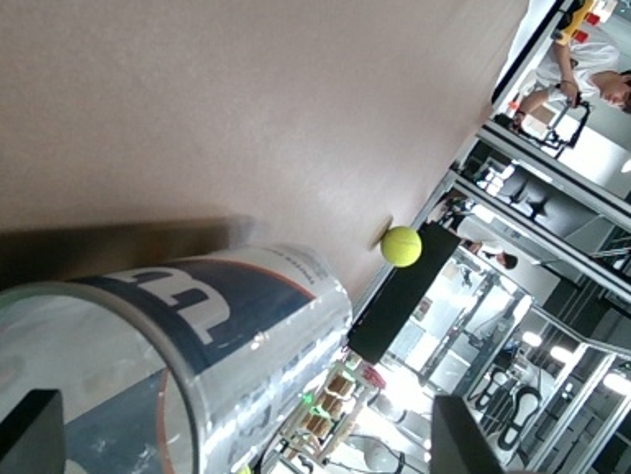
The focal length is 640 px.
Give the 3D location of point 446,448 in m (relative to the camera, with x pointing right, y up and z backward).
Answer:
(0.028, -0.045, -0.139)

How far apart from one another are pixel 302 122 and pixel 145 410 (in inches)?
5.88

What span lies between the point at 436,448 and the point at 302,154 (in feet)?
0.675

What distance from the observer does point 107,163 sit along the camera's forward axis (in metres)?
0.166

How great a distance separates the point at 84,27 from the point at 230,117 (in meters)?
0.095

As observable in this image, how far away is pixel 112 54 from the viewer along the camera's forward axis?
5.50 inches

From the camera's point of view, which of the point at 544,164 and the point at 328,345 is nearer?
the point at 328,345

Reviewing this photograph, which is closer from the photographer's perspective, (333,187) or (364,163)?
(333,187)

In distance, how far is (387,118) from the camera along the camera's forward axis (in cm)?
47.1

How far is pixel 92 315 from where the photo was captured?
0.646 ft

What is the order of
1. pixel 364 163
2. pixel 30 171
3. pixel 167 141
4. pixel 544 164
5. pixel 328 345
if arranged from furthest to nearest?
1. pixel 544 164
2. pixel 364 163
3. pixel 328 345
4. pixel 167 141
5. pixel 30 171

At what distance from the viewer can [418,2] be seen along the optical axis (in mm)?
347

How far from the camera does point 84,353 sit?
19.7 centimetres

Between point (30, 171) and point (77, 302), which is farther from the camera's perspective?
point (77, 302)

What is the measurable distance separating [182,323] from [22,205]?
1.89 inches

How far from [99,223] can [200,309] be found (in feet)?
0.138

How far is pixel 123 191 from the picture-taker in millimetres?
185

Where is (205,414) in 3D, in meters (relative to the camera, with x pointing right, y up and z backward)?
(-0.026, -0.041, -0.151)

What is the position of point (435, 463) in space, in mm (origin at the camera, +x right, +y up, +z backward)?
(28, -52, -152)

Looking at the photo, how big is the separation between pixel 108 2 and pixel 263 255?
4.83 inches

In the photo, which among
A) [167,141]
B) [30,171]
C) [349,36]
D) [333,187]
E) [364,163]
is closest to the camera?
[30,171]

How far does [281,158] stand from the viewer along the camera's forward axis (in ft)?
0.992

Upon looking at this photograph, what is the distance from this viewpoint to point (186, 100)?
0.183 m
